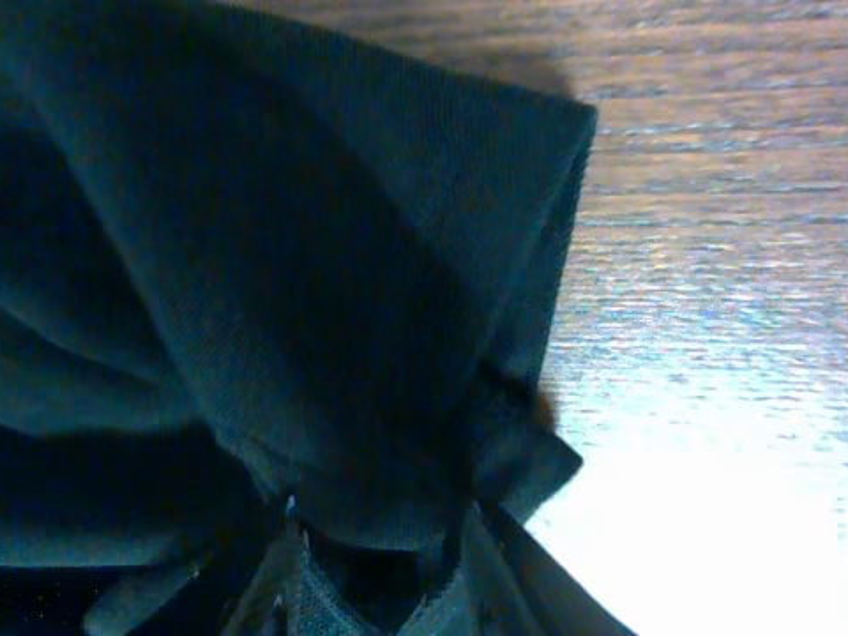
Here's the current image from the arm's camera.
| forward gripper travel left to the black jacket located at (x=175, y=265) | 0.9 in |
| the black jacket located at (x=175, y=265) alignment move from the gripper's centerline | 1.4 in left / 1.5 in up |
